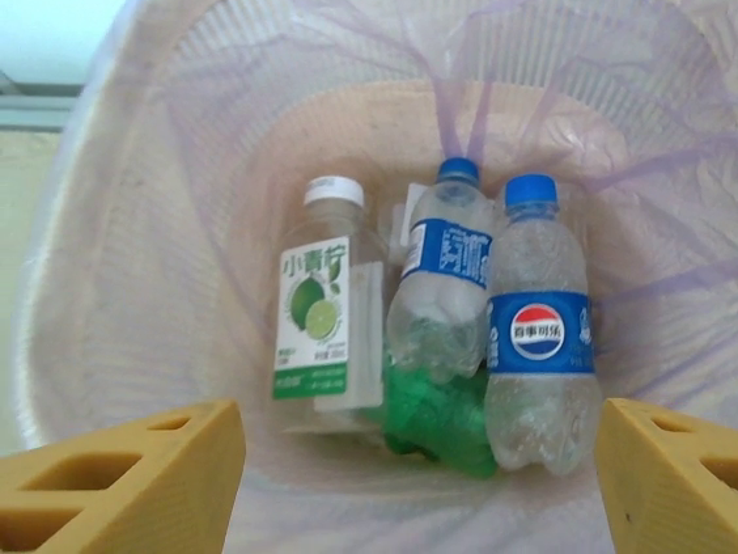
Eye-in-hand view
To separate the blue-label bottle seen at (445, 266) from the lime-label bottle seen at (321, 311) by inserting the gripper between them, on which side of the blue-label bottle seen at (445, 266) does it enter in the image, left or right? left
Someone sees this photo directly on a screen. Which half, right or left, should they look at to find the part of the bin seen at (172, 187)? left
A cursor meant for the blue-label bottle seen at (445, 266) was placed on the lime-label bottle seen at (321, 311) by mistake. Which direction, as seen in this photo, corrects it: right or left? right
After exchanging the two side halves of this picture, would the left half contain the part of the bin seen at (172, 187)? no
